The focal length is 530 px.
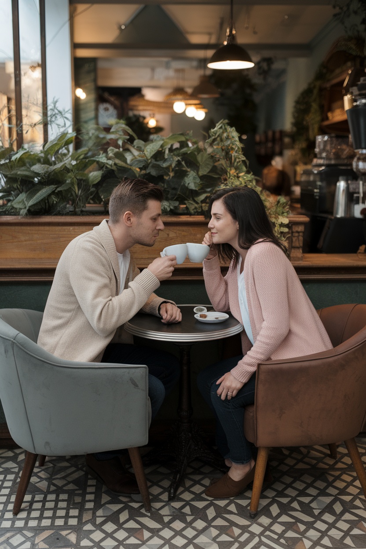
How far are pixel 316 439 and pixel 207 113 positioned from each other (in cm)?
657

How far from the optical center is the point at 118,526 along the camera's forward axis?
6.67 ft

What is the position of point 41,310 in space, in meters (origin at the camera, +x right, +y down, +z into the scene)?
(-0.71, 0.18, 2.67)

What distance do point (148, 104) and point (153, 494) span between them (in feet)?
22.1

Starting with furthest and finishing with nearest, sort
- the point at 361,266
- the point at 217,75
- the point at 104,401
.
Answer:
1. the point at 217,75
2. the point at 361,266
3. the point at 104,401

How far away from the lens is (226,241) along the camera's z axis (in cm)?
222

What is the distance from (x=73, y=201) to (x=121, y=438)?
1.45 m

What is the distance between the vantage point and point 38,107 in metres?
4.80

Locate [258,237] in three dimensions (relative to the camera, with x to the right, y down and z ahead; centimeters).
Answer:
(30, -15, 215)

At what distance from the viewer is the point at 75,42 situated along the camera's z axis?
24.2 ft

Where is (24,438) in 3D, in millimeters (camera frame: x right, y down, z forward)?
(-601, 623, 2027)

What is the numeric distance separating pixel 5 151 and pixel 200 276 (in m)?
1.25

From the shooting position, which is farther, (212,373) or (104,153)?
(104,153)

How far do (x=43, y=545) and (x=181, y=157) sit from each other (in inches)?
79.1

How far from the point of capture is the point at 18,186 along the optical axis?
2.91 meters

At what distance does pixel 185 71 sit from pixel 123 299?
258 inches

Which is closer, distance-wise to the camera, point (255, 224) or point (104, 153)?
point (255, 224)

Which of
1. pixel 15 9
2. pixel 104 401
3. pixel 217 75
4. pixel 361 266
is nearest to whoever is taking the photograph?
pixel 104 401

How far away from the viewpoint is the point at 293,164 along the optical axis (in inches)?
291

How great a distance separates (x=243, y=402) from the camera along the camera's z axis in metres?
2.09

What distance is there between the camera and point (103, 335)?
2.11m

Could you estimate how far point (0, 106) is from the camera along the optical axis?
477 centimetres

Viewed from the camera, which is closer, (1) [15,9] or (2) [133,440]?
(2) [133,440]
